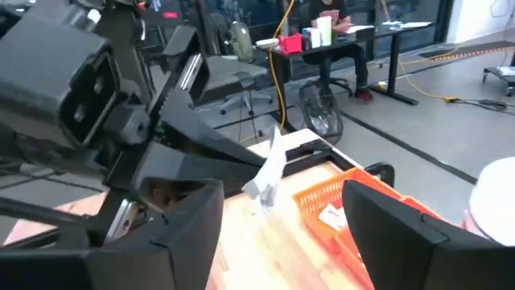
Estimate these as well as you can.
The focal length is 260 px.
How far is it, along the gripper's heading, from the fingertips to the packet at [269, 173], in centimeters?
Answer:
2.1
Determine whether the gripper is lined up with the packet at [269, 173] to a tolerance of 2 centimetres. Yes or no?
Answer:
yes
